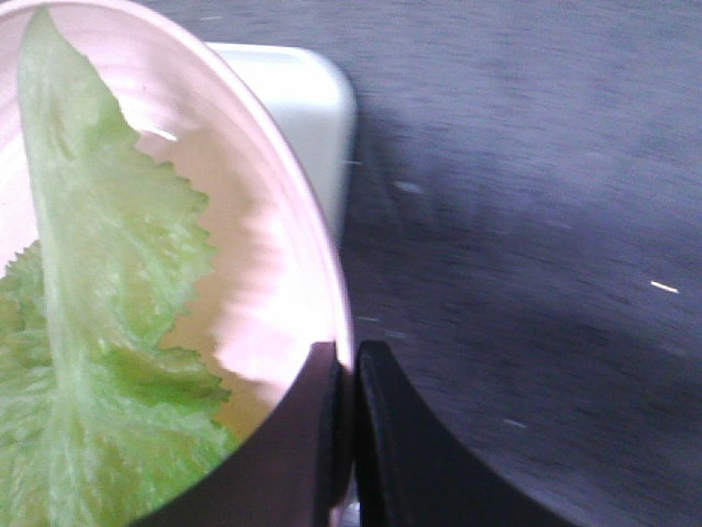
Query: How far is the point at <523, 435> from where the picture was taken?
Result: Relative to the camera, the point at <523, 435> sits at a depth of 225 mm.
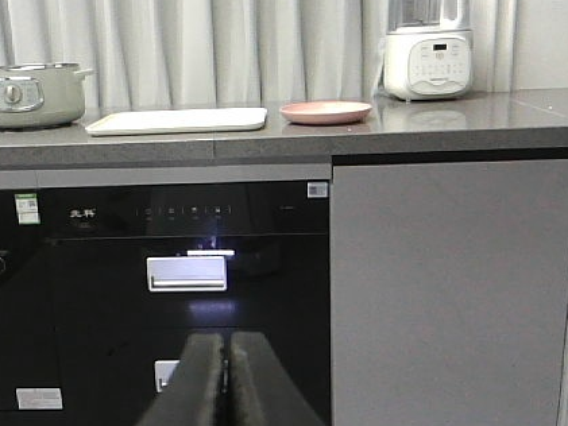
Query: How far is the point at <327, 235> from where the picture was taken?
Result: Relative to the camera, the point at <327, 235> sits at a depth of 1342 mm.
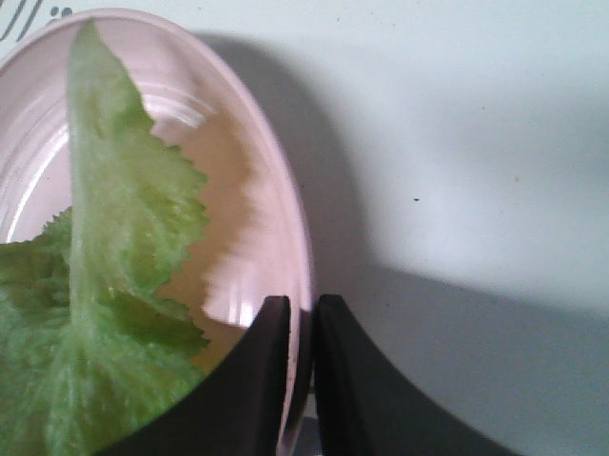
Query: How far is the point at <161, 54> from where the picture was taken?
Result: Relative to the camera, the point at <161, 54> sits at a depth of 163 mm.
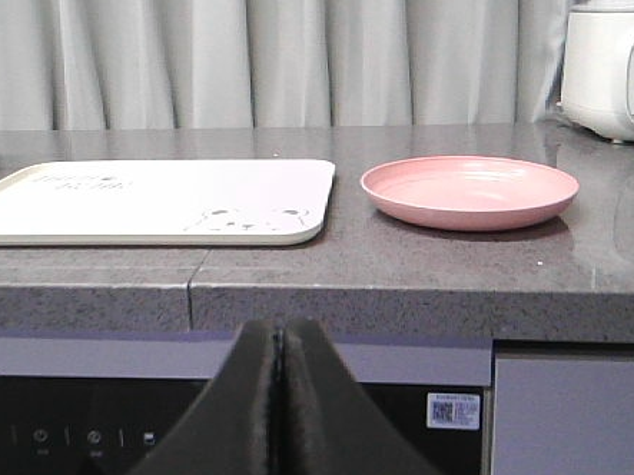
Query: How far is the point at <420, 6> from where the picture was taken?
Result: Relative to the camera, the point at <420, 6> sits at a depth of 1070 mm.
